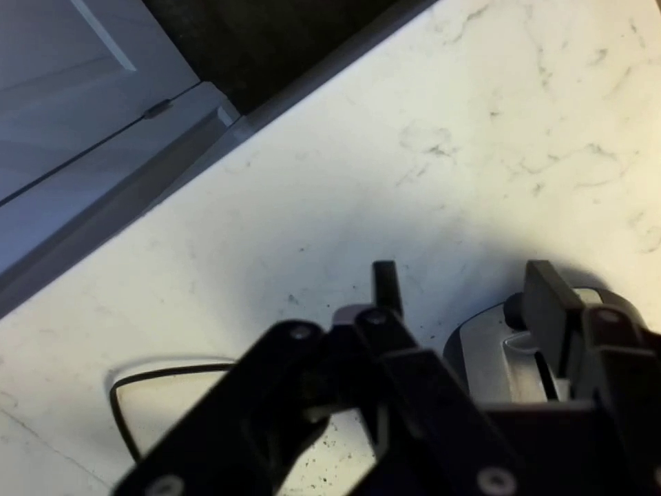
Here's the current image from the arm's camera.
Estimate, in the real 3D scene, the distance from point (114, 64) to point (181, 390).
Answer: 0.73 metres
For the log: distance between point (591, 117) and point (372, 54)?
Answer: 0.14 metres
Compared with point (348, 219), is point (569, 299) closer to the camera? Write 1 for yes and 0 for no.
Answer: 1
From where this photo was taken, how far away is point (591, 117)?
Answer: 0.30 metres
